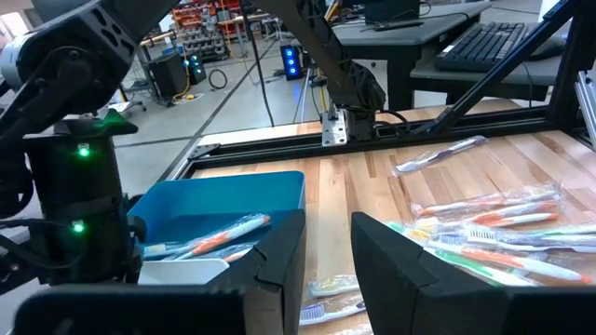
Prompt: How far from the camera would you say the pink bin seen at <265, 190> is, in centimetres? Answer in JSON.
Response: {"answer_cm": 46.6}

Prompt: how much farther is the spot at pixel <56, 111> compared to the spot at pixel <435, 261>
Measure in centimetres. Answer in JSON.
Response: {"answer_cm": 13.3}

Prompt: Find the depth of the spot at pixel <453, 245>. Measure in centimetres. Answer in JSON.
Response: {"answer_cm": 35.0}

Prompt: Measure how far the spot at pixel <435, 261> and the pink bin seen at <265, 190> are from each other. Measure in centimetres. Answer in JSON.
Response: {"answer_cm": 40.7}

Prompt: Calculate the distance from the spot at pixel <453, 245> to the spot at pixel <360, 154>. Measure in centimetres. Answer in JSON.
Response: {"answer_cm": 27.8}

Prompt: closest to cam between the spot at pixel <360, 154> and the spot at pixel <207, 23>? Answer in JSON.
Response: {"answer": "spot at pixel <360, 154>"}

